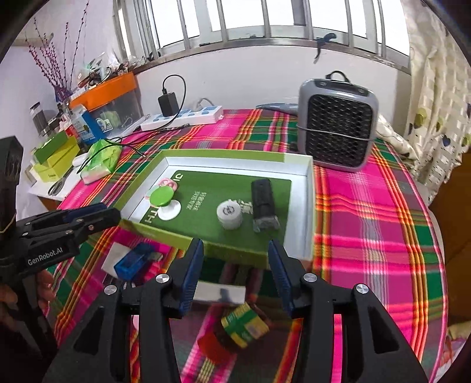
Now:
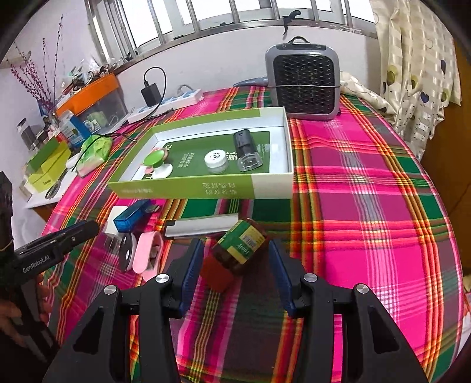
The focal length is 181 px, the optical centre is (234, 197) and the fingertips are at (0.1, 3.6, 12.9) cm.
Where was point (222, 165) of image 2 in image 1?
[236, 222]
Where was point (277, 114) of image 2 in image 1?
[303, 163]
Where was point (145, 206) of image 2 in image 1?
[148, 253]
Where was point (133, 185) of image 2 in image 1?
[136, 226]
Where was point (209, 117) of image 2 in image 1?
[226, 151]
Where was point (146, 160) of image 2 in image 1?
[153, 196]
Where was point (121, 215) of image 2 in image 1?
[121, 262]
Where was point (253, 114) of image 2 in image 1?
[276, 158]
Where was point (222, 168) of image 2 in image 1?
[234, 226]
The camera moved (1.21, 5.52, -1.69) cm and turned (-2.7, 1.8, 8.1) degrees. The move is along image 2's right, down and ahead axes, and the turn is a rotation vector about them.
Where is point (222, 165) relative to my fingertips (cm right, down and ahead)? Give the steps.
Same point in image 1: (236, 222)
Lens distortion: small
Corrected for the turn = (236, 222) rotated by (2.7, -1.8, -8.1) degrees = (233, 213)
Parallax in y = 213 − 165 = 48 px
Pixels from centre = 213 − 197 = 16 px
Depth = (focal length × move down − pixels from centre × move ahead) / parallax = (181 × 5.52 − 16 × (-1.69)) / 48 = (999.12 − (-27.04)) / 48 = 1026.16 / 48 = 21.4 cm
Right of the camera = (x − centre x) × depth / focal length = (222 − 234) × 21.4 / 181 = -1.4 cm
Down from the camera = (y − centre y) × depth / focal length = (165 − 197) × 21.4 / 181 = -3.8 cm
From the fingertips = (right, down, depth) − fingertips = (-1.4, -3.8, 21.4) − (0.1, 3.6, 12.9) = (-1.5, -7.4, 8.5) cm
Between the fingers? no
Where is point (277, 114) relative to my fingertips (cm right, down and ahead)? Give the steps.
Same point in image 1: (303, 163)
Lens distortion: too large to triangulate
Estimated depth ≈ 24.6 cm
Right of the camera ≈ 6.5 cm
Down from the camera ≈ -12.4 cm
From the fingertips = (right, down, depth) − fingertips = (6.5, -12.4, 24.6) − (0.1, 3.6, 12.9) = (6.4, -16.0, 11.7) cm
Between the fingers? no
